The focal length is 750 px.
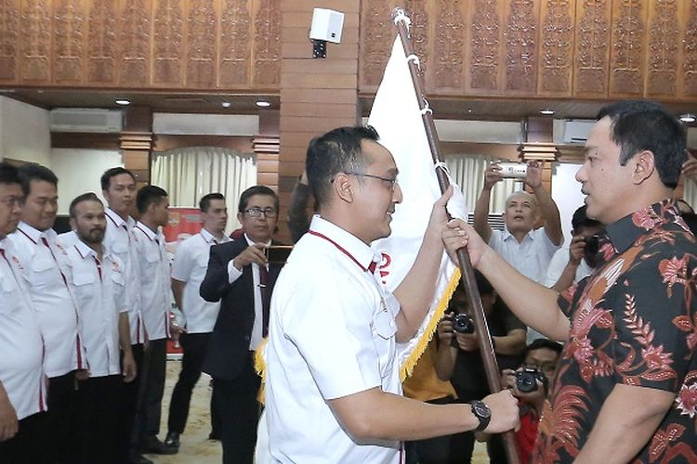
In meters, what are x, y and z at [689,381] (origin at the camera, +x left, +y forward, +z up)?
(-0.62, 1.35, -0.27)

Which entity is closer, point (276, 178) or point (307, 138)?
point (307, 138)

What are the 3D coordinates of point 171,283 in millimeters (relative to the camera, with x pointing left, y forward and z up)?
(1168, 4941, -340)

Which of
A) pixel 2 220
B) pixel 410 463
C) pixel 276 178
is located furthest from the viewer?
pixel 276 178

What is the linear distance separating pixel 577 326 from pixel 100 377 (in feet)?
8.84

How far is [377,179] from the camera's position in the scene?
62.4 inches

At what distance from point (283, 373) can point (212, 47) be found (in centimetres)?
537

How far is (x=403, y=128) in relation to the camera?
2441 mm

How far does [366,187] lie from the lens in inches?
62.1

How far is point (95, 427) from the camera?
3508mm

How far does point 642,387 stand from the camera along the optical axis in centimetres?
125

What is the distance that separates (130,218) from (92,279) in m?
0.83

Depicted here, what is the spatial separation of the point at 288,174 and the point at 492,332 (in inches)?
90.6

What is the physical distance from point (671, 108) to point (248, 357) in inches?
186

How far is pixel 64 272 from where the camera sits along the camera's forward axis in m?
3.21

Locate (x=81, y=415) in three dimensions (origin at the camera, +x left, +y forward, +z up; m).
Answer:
(1.23, 3.46, -0.85)

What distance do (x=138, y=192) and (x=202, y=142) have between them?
367 centimetres

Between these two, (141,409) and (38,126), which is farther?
(38,126)

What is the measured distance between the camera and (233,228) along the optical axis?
348 inches

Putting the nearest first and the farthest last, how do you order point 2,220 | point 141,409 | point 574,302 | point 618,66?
point 574,302 → point 2,220 → point 141,409 → point 618,66

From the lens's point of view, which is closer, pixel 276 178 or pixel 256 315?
pixel 256 315

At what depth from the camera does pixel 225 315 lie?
3.33m

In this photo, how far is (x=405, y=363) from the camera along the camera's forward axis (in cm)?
223
